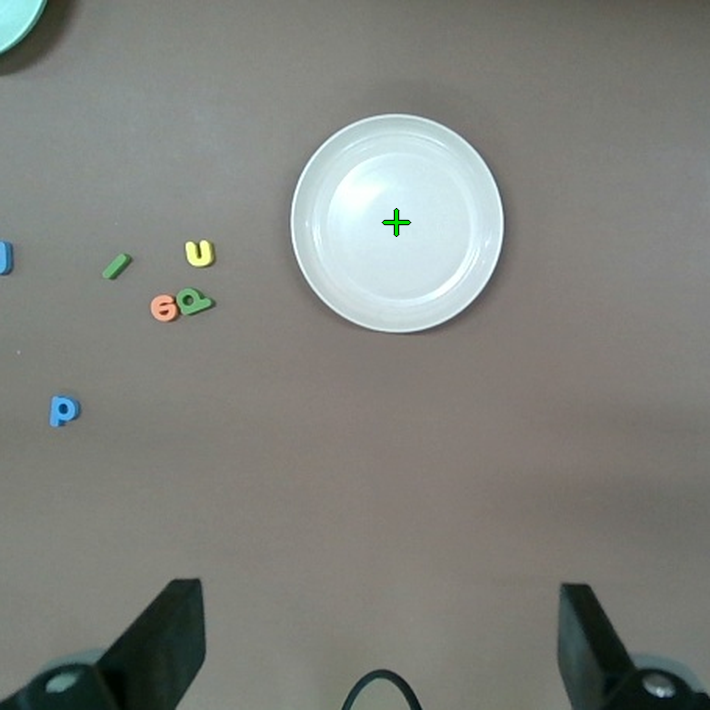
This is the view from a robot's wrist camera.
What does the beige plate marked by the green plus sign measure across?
201 mm.
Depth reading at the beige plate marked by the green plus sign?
582 mm.
